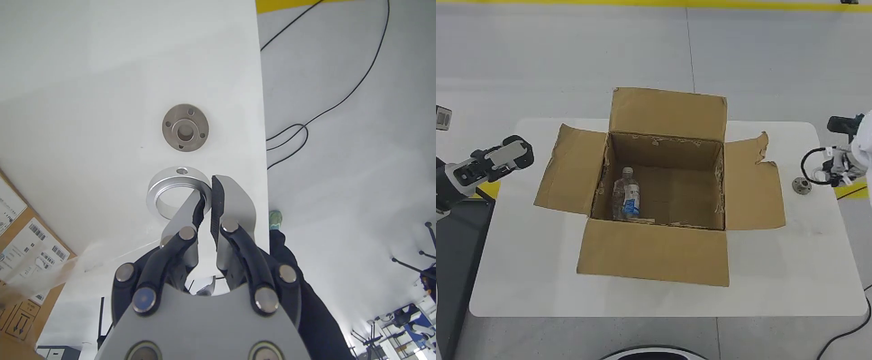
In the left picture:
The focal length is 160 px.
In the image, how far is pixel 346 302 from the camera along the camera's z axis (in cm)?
192.8

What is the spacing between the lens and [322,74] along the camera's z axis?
2.354ft

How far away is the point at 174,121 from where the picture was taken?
0.18m

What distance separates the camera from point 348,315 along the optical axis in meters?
2.18

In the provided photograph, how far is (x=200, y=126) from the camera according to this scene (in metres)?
0.19

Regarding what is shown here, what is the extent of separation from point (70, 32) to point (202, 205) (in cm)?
20.5

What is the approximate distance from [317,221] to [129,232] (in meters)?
1.31

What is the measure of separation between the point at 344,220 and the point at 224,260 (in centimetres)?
152.2

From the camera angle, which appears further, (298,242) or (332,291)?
(332,291)

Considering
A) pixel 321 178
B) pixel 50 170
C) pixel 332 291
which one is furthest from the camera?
pixel 332 291

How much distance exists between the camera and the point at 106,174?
0.746 ft

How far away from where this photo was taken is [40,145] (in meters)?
0.20

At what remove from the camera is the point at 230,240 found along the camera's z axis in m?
0.08

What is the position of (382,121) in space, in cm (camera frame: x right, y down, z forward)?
(98.3, -33.4, 83.4)

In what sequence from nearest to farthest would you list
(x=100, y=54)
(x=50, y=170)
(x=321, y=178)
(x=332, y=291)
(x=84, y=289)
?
(x=100, y=54), (x=50, y=170), (x=84, y=289), (x=321, y=178), (x=332, y=291)

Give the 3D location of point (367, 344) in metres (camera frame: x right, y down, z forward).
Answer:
(3.073, 3.145, 2.698)

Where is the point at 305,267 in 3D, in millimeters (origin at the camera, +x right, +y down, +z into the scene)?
(885, 805, 1472)

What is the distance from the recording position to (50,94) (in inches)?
6.56

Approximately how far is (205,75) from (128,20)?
8.6 cm

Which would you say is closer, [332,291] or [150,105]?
[150,105]

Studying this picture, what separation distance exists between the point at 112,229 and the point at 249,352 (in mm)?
304

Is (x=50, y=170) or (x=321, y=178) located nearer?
(x=50, y=170)

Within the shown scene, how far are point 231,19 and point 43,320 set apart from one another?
456mm
